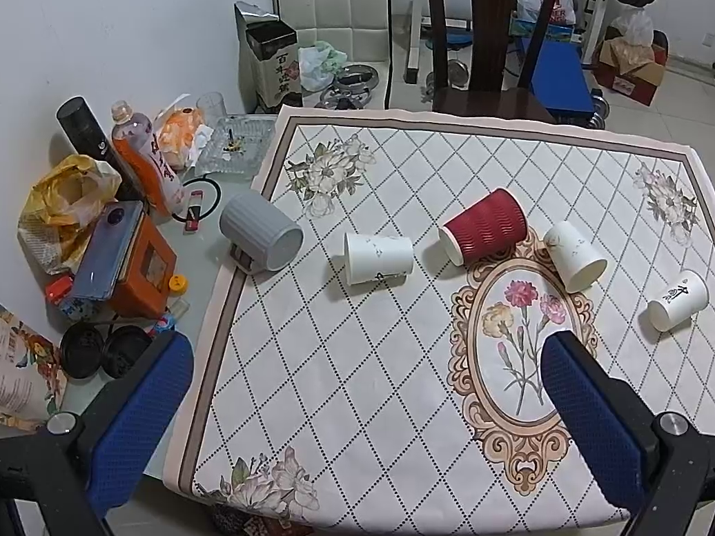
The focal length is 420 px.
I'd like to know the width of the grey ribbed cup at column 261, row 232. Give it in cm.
12.3
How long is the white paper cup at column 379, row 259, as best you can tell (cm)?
9.5
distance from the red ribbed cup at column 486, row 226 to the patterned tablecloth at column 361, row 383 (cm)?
26.5
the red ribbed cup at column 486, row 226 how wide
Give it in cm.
12.0
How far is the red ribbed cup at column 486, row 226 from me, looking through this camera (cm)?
56.0
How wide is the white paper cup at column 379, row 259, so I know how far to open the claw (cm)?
5.7
